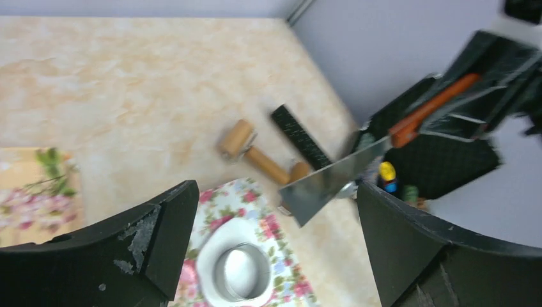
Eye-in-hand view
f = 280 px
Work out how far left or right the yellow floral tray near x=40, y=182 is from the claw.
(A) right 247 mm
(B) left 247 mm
(B) left 247 mm
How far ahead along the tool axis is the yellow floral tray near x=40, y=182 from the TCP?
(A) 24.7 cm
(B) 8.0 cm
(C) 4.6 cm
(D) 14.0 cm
(B) 8.0 cm
